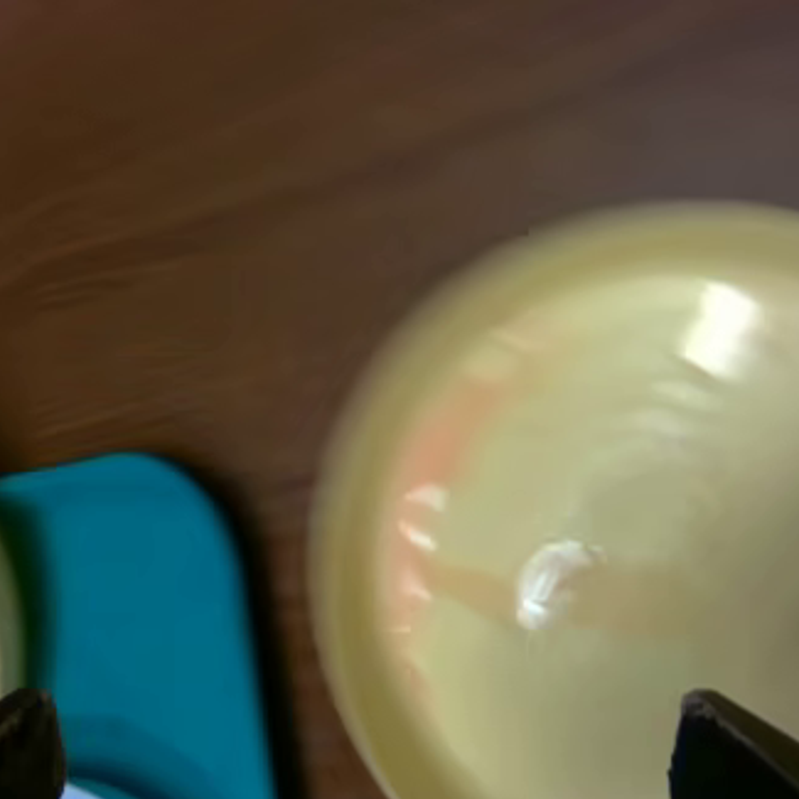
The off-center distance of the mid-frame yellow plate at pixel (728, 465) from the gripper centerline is 8.7 centimetres to the right.
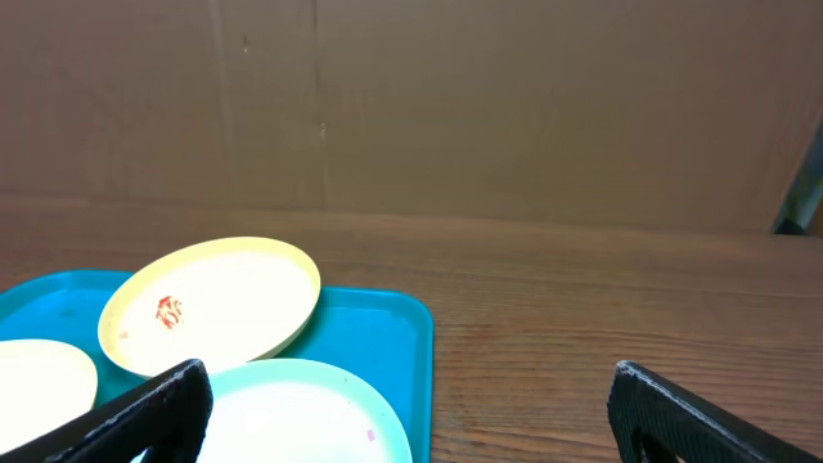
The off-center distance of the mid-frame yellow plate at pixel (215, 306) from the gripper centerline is 18.6 centimetres to the left.
